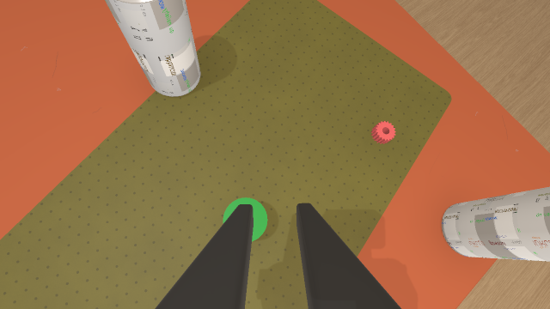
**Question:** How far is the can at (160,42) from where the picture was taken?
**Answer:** 226 millimeters

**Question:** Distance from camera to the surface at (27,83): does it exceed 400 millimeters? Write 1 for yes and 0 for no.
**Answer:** 0

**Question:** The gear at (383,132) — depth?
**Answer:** 328 millimeters

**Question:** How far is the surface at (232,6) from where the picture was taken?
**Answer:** 353 millimeters

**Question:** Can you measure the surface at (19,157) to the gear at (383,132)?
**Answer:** 359 millimeters

